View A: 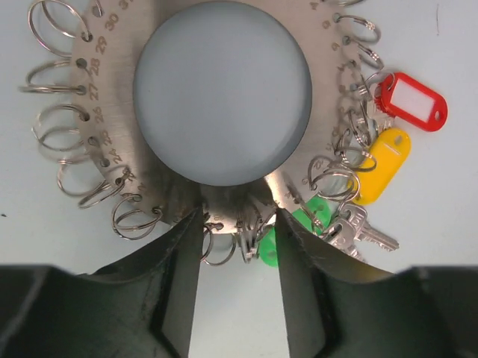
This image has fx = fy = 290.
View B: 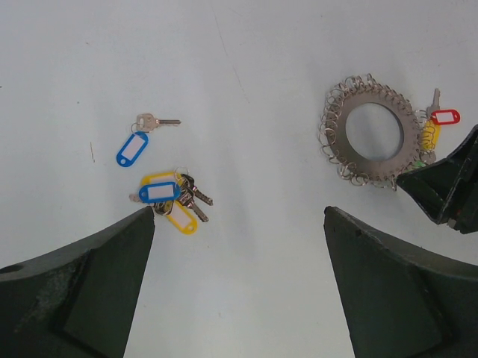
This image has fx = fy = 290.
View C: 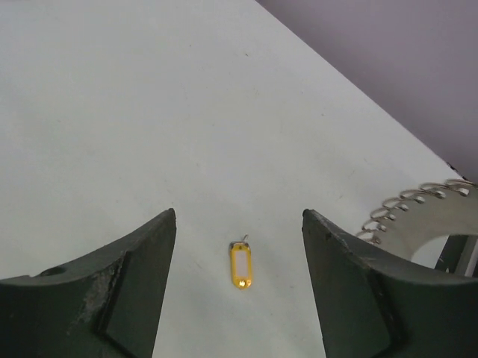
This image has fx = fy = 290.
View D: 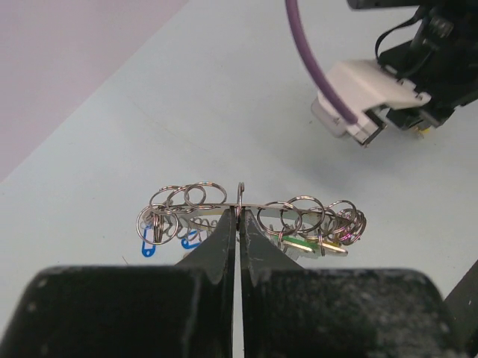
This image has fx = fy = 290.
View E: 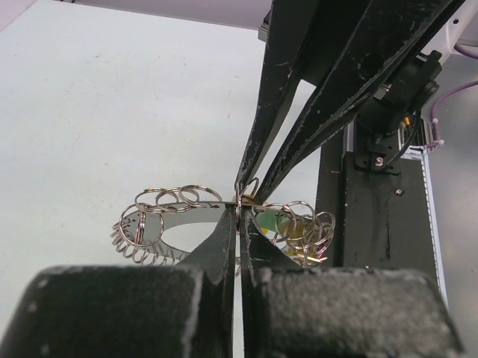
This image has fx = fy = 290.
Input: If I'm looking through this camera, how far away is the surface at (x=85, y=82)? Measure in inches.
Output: The camera is 21.5 inches from the surface at (x=85, y=82).
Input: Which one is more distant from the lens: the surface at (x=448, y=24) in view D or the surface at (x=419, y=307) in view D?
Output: The surface at (x=448, y=24) in view D, it's more distant.
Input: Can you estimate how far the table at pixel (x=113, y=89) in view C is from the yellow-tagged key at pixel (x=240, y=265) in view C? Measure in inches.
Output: It's about 11.7 inches.
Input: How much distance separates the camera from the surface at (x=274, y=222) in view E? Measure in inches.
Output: 6.3 inches.
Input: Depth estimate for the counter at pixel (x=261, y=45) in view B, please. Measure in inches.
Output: Somewhere near 16.0 inches.
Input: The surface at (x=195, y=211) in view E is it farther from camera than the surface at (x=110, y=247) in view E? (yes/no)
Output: no
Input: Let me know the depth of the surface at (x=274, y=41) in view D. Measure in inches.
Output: I'd estimate 20.0 inches.
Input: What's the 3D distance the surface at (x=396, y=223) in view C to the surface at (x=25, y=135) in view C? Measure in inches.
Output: Close to 15.1 inches.
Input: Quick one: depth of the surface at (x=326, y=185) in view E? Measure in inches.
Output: Around 17.6 inches.
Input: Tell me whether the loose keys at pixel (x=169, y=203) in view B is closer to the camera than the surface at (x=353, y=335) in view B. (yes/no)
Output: no
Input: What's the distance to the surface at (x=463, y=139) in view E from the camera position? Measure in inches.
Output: Approximately 19.3 inches.
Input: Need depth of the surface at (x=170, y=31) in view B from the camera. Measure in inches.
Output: That's 15.4 inches.
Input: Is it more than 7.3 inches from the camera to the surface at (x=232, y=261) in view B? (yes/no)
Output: yes
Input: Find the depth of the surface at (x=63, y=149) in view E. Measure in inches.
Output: Approximately 18.3 inches.
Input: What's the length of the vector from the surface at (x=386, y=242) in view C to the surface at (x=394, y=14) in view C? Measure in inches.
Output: About 22.1 inches, straight-line.
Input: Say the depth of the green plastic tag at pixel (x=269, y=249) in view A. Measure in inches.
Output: That's 6.4 inches.
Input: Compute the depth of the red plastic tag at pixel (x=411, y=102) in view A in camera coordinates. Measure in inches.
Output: Looks like 6.2 inches.
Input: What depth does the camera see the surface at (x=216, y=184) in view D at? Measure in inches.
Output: Somewhere near 16.4 inches.
